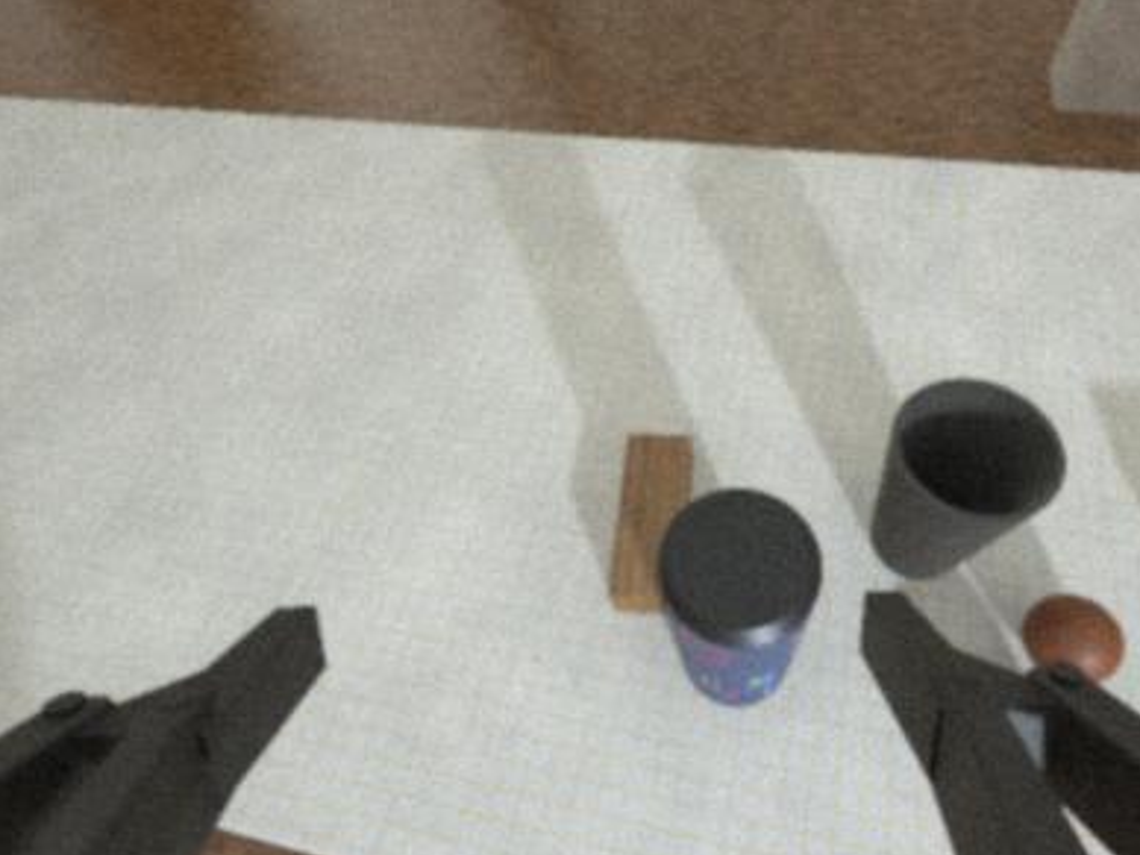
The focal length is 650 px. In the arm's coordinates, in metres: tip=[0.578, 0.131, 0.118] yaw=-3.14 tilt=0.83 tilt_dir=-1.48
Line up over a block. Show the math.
Block: pixel (647, 518)
Going straight down, the gripper lands at: (673, 740)
Error right in the image ~ -0.007 m
Error up in the image ~ 0.099 m
Image right, in the arm's axes = (cos(yaw), sin(yaw)) = (cos(-3.14), sin(-3.14)) = (-1.000, -0.002)
Image up, in the arm's axes = (-sin(yaw), cos(yaw)) = (0.002, -1.000)
Move = error right * image right + error up * image up = -0.007 * (-1.000, -0.002) + 0.099 * (0.002, -1.000) = (0.007, -0.099) m
Target = tip + move = (0.578, 0.131) + (0.007, -0.099) = (0.585, 0.032) m
Length of the move = sqrt(0.007**2 + (-0.099)**2) = 0.099 m
Lined up already (within 0.02 m)? 0.099 >= 0.02, so no
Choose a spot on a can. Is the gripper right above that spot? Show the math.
Can: pixel (738, 592)
Going straight down, the gripper lands at: (673, 740)
Error right in the image ~ 0.031 m
Error up in the image ~ 0.028 m
Image right, in the arm's axes = (cos(yaw), sin(yaw)) = (cos(-3.14), sin(-3.14)) = (-1.000, -0.002)
Image up, in the arm's axes = (-sin(yaw), cos(yaw)) = (0.002, -1.000)
Move = error right * image right + error up * image up = 0.031 * (-1.000, -0.002) + 0.028 * (0.002, -1.000) = (-0.031, -0.028) m
Target = tip + move = (0.578, 0.131) + (-0.031, -0.028) = (0.547, 0.103) m
Length of the move = sqrt((-0.031)**2 + (-0.028)**2) = 0.042 m
Lined up (within 0.02 m)? 0.042 >= 0.02, so no
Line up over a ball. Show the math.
Ball: pixel (1073, 636)
Going straight down, the gripper lands at: (673, 740)
Error right in the image ~ 0.174 m
Error up in the image ~ 0.030 m
Image right, in the arm's axes = (cos(yaw), sin(yaw)) = (cos(-3.14), sin(-3.14)) = (-1.000, -0.002)
Image up, in the arm's axes = (-sin(yaw), cos(yaw)) = (0.002, -1.000)
Move = error right * image right + error up * image up = 0.174 * (-1.000, -0.002) + 0.030 * (0.002, -1.000) = (-0.174, -0.030) m
Target = tip + move = (0.578, 0.131) + (-0.174, -0.030) = (0.404, 0.101) m
Length of the move = sqrt((-0.174)**2 + (-0.030)**2) = 0.177 m
Lined up already (within 0.02 m)? 0.177 >= 0.02, so no
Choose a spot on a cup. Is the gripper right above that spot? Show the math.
Cup: pixel (965, 468)
Going straight down, the gripper lands at: (673, 740)
Error right in the image ~ 0.147 m
Error up in the image ~ 0.109 m
Image right, in the arm's axes = (cos(yaw), sin(yaw)) = (cos(-3.14), sin(-3.14)) = (-1.000, -0.002)
Image up, in the arm's axes = (-sin(yaw), cos(yaw)) = (0.002, -1.000)
Move = error right * image right + error up * image up = 0.147 * (-1.000, -0.002) + 0.109 * (0.002, -1.000) = (-0.147, -0.109) m
Target = tip + move = (0.578, 0.131) + (-0.147, -0.109) = (0.431, 0.022) m
Length of the move = sqrt((-0.147)**2 + (-0.109)**2) = 0.183 m
Lined up (within 0.02 m)? 0.183 >= 0.02, so no
